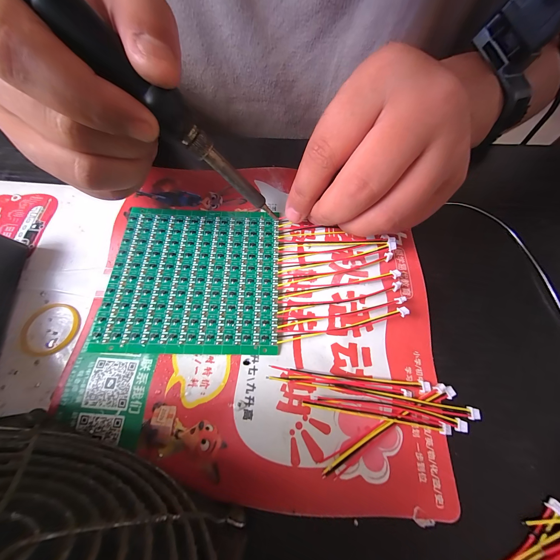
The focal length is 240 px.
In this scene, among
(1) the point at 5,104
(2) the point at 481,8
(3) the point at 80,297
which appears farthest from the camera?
(2) the point at 481,8

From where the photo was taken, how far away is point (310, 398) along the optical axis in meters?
0.117

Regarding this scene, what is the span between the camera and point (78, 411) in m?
0.120

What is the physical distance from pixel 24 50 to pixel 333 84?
7.61 inches

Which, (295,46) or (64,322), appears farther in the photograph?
(295,46)

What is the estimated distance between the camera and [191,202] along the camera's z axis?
17.3 cm

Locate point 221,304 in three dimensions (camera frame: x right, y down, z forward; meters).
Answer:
(-0.034, 0.014, 0.139)

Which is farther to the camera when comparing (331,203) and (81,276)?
(81,276)

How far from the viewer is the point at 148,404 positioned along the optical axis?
0.120 metres

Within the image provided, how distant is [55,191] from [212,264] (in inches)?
5.64

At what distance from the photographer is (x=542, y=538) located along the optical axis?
9.8 cm

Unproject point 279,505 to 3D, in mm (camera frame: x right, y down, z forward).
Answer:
(0, 95, 100)

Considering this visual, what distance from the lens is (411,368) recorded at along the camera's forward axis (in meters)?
0.127

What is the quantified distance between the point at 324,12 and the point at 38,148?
19.3cm

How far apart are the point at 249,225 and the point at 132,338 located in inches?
3.80

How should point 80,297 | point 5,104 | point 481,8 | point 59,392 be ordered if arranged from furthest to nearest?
point 481,8 > point 80,297 > point 59,392 > point 5,104

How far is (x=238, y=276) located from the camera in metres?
0.146

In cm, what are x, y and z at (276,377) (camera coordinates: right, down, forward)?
(-0.2, 5.0, 12.2)

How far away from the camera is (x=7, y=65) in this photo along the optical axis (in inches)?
2.91

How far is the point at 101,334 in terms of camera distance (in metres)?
0.128

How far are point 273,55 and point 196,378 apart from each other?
0.765ft

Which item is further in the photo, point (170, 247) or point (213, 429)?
point (170, 247)

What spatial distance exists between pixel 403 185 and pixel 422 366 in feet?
0.308
